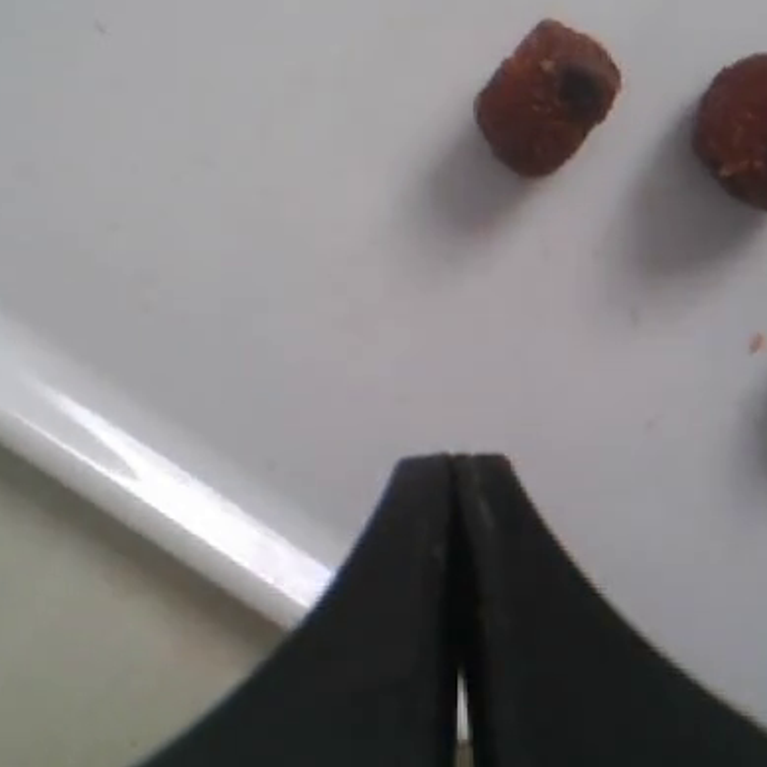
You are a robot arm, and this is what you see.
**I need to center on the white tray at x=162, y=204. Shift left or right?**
left

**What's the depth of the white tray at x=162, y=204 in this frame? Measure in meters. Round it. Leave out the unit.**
0.20

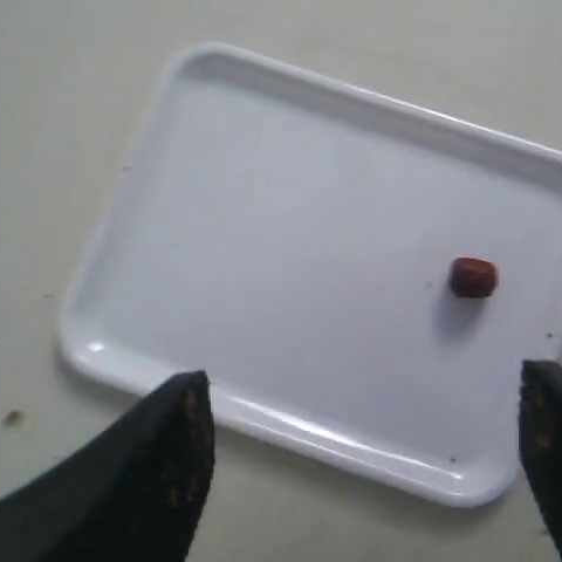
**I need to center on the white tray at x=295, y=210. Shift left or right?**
left

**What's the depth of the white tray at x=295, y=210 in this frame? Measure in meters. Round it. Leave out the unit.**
0.32

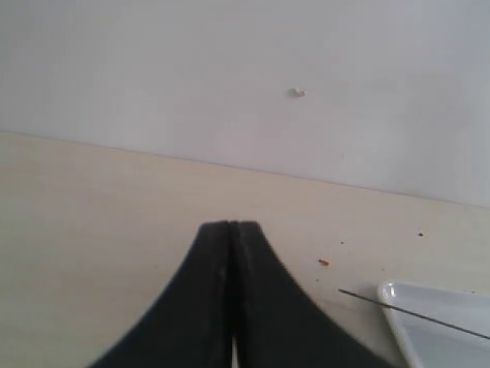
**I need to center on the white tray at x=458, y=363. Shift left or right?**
right

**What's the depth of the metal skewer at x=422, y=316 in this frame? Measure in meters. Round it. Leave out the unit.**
0.48

